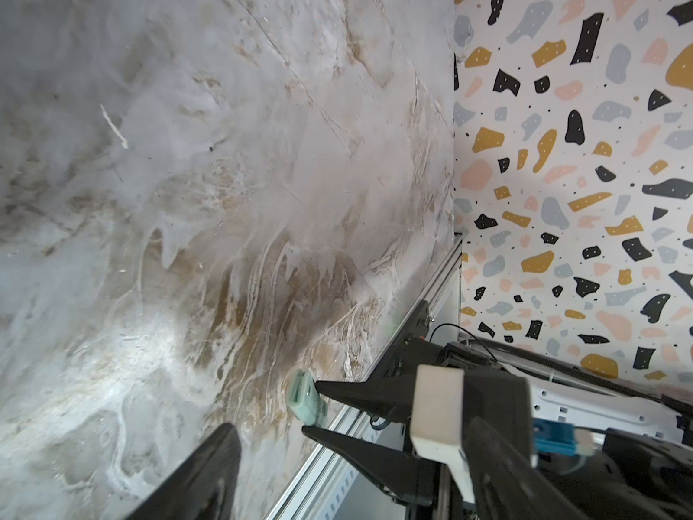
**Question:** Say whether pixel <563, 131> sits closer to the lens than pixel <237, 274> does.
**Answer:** no

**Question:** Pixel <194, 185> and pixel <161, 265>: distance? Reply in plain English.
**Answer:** About 0.047 m.

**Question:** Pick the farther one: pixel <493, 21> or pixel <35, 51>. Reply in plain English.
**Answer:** Pixel <493, 21> sits farther back.

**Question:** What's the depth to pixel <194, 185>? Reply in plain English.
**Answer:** About 0.175 m.

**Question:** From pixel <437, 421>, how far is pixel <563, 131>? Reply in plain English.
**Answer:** Looks like 0.538 m.

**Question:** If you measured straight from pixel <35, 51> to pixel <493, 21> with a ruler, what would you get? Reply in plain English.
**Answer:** That's roughly 0.549 m.

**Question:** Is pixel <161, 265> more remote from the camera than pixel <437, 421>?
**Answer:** yes

